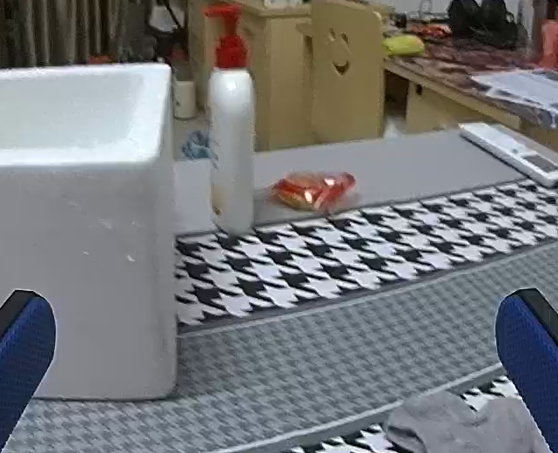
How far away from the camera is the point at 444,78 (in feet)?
3.30

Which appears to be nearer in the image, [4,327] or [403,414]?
[4,327]

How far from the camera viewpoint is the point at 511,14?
4.746 feet

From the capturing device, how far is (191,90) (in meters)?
2.85

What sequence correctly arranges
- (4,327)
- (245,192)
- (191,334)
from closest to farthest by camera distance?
(4,327), (191,334), (245,192)

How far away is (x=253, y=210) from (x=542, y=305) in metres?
0.40

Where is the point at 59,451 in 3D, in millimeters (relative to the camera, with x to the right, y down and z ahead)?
(-122, 133, 269)

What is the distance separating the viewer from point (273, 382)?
0.33m

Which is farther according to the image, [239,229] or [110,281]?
[239,229]

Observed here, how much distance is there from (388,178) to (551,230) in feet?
0.63

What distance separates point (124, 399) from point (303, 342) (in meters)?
0.13

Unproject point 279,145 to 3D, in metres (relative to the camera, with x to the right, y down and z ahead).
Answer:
(0.000, -0.310, 2.060)

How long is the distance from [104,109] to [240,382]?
0.21 meters

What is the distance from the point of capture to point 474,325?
0.38 metres

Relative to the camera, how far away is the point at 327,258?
456mm

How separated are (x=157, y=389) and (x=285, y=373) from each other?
83mm

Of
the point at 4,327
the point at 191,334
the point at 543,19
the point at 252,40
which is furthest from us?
the point at 252,40

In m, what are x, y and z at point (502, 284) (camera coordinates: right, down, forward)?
(0.186, 0.053, 0.422)

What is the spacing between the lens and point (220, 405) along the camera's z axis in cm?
31.3

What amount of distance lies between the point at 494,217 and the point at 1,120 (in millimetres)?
466

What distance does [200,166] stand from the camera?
0.60 metres

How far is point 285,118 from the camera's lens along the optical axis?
2.01m
